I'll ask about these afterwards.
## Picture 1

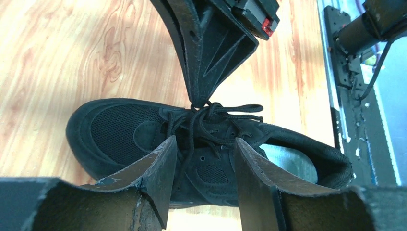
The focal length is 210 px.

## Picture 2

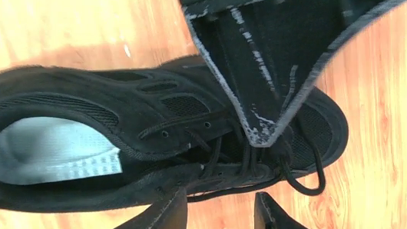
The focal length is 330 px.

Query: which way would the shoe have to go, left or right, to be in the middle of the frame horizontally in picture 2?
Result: right
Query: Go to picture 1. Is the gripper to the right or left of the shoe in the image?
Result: right
